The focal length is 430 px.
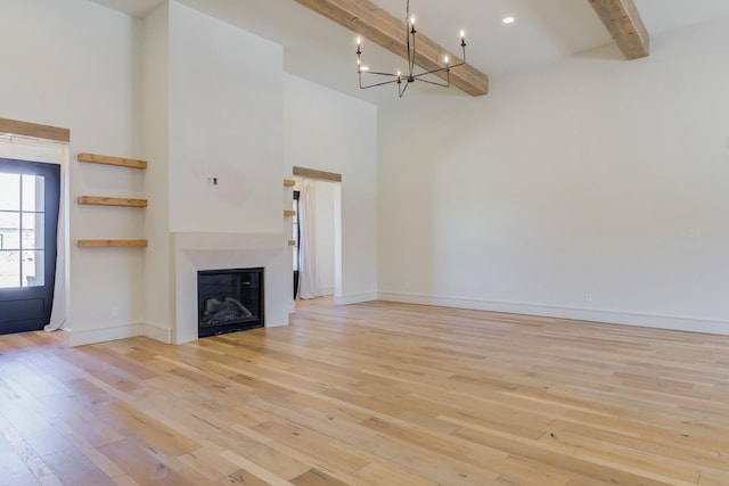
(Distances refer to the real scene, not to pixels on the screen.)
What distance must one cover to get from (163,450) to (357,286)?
5.57 m

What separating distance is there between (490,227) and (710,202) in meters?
2.68

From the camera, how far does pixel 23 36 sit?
416 centimetres

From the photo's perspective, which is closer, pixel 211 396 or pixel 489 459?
pixel 489 459

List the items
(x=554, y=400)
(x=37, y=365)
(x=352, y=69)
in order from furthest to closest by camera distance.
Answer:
(x=352, y=69) → (x=37, y=365) → (x=554, y=400)

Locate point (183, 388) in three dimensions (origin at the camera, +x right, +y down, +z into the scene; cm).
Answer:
(-130, 105, 311)

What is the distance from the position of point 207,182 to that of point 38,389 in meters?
2.56

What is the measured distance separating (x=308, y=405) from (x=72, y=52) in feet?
14.3

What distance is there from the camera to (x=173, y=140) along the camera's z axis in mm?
4582

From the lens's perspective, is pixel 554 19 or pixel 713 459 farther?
pixel 554 19

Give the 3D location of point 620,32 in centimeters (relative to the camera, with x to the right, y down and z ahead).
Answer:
(277, -229, 467)

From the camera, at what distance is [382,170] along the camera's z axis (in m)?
8.03

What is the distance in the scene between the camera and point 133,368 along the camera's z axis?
11.9 feet

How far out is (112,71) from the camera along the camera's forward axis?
4.75 meters

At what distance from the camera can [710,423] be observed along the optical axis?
98.2 inches

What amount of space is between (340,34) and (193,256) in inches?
123

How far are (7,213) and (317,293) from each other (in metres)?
5.10

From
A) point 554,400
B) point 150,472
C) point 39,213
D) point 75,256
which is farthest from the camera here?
point 39,213

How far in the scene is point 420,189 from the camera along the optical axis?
754 cm

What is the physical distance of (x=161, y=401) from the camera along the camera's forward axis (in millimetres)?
2865

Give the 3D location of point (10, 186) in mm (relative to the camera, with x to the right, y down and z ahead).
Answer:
(-4256, -685, 5184)

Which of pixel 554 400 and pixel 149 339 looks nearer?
pixel 554 400

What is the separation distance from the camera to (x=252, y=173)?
5312 millimetres
